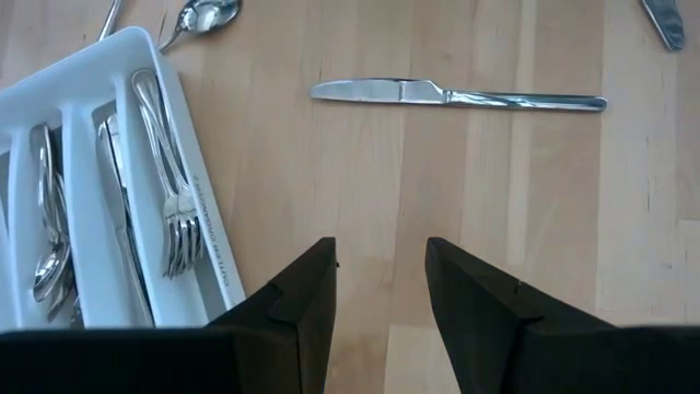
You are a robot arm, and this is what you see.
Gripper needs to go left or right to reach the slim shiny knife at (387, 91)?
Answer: Right.
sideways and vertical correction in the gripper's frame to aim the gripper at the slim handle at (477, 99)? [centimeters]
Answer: Right by 8.9 cm; up by 3.0 cm.
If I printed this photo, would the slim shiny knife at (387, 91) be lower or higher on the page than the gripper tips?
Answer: Higher.
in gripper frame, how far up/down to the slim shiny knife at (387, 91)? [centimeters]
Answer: Up by 3.4 cm.
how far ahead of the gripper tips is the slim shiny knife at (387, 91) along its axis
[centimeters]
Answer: ~20.9 cm.
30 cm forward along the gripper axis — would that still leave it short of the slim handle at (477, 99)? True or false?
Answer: False.
